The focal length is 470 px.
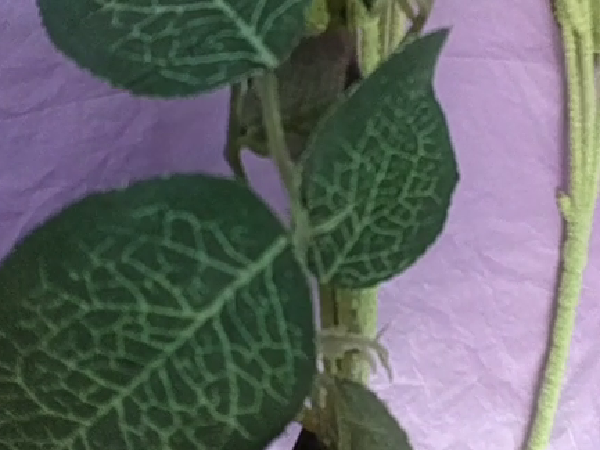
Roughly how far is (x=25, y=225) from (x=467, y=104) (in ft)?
0.443

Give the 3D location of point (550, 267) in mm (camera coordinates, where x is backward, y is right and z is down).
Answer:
(-148, 88, 16)

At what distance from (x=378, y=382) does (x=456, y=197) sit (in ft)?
0.201

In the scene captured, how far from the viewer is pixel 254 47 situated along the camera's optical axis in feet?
0.197

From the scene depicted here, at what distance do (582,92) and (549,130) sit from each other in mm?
24

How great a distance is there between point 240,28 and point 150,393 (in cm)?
4.7

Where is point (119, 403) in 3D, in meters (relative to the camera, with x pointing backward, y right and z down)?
(-0.049, -0.021, 0.021)

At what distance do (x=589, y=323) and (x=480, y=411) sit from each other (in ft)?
0.189

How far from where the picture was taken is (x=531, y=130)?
0.481 ft

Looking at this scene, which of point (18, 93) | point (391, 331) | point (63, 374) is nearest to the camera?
point (63, 374)

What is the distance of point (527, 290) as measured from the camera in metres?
0.145

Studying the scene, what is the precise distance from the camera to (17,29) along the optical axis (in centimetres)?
10.7

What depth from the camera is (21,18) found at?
4.20 inches

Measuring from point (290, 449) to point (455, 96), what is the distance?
0.118 m

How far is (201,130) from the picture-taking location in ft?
0.391

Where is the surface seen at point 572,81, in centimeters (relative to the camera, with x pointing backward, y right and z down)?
(-15.0, 10.3, -5.4)

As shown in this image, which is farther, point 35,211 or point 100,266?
point 35,211

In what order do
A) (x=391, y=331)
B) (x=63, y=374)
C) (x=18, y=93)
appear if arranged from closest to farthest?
1. (x=63, y=374)
2. (x=18, y=93)
3. (x=391, y=331)

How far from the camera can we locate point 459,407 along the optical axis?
0.453 ft

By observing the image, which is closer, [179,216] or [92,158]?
[179,216]

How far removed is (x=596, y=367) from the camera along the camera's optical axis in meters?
0.153

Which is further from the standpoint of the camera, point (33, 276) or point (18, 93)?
point (18, 93)

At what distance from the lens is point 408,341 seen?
0.134 m
